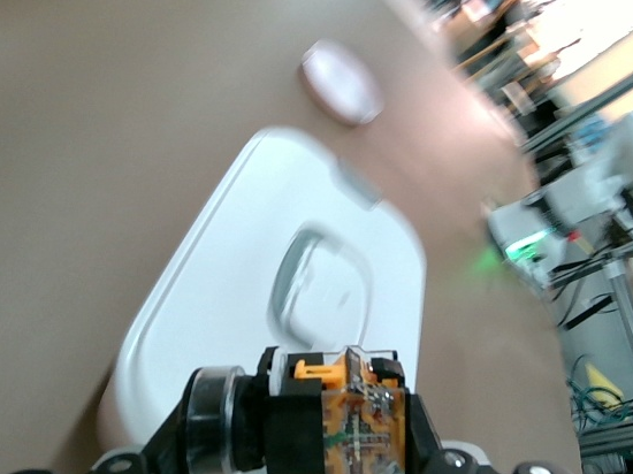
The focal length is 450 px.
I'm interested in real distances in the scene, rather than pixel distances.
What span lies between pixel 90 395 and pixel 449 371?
1.695 ft

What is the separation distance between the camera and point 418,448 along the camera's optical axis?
118 millimetres

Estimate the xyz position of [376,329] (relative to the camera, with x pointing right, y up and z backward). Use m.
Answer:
(0.053, -0.082, -0.389)

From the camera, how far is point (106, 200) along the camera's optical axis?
478mm

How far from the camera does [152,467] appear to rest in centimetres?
11.7

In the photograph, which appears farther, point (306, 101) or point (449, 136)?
point (449, 136)

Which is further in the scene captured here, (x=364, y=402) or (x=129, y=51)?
(x=129, y=51)

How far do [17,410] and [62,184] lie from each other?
221 mm

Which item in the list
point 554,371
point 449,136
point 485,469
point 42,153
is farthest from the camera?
point 449,136

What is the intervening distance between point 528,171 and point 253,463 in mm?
1648

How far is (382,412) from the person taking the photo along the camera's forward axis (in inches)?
4.99

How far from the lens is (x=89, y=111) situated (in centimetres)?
52.1

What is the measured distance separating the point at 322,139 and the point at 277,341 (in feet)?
1.764

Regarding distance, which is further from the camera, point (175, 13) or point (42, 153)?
point (175, 13)

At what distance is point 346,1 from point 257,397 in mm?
1317

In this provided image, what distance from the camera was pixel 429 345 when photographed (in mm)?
694

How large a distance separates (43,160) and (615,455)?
1695 millimetres

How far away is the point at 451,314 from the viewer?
77.8 cm

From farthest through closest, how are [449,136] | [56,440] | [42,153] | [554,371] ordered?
1. [449,136]
2. [554,371]
3. [42,153]
4. [56,440]

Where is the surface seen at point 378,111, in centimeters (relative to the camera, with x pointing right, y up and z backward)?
(13.9, 28.3, -100.4)

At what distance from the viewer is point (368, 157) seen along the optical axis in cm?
87.5

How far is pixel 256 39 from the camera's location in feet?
2.726

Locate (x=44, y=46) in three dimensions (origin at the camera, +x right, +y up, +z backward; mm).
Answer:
(-316, 221, -528)
